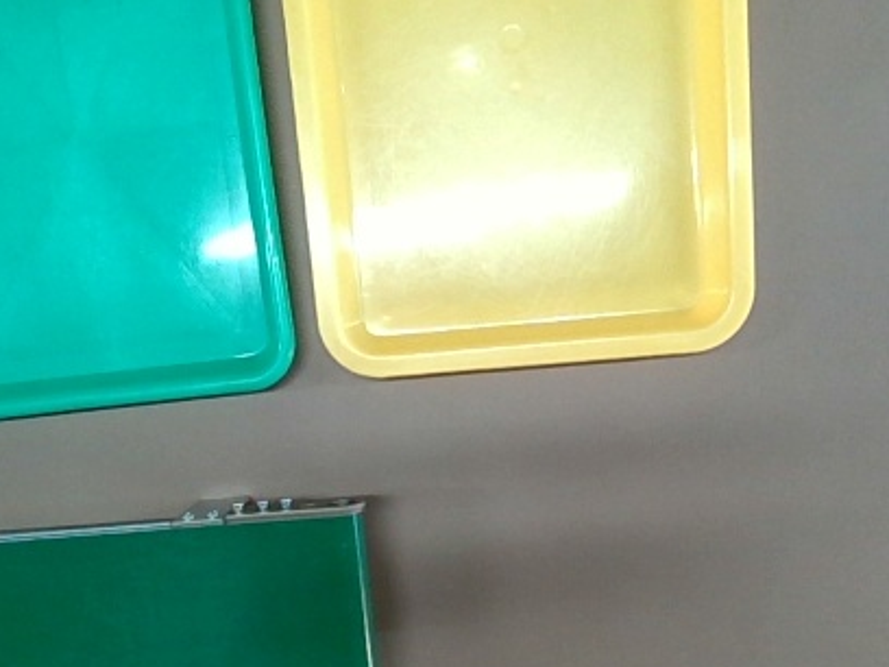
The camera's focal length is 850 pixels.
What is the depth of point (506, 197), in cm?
52.6
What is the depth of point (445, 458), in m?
0.557
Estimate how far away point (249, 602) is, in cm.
50.5
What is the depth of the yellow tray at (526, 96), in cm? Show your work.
True size ≈ 26.3 cm
Edge pixels: (301, 153), (747, 139)
Size in pixels = √((747 − 301)² + (153 − 139)²) = 446 px
Depth = focal length × true size / size in pixels = 850 × 26.3 / 446 = 50.1 cm
